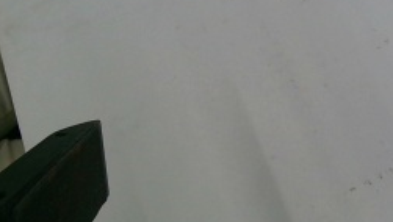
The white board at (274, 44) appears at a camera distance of 252 millimetres.
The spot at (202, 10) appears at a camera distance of 269 millimetres.
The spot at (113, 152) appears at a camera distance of 249 millimetres.
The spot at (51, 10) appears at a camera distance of 290 millimetres.
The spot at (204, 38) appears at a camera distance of 263 millimetres.
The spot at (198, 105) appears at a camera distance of 249 millimetres.
